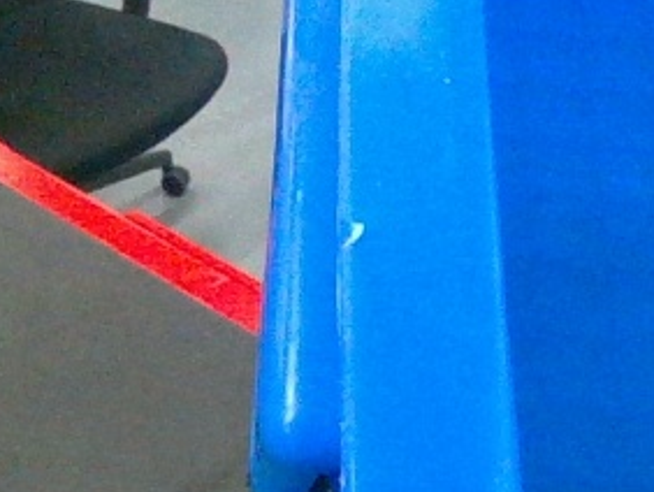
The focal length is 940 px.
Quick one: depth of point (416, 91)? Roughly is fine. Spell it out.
Ten centimetres.
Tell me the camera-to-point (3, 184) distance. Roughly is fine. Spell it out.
Sixty-five centimetres.
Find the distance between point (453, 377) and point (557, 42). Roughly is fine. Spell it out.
Twenty-five centimetres.
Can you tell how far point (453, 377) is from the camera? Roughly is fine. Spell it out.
Eight centimetres.
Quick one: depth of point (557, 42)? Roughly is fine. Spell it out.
Thirty-one centimetres.
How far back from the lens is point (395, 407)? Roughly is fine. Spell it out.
Eight centimetres.
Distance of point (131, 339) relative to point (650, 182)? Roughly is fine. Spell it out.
Thirty-one centimetres.
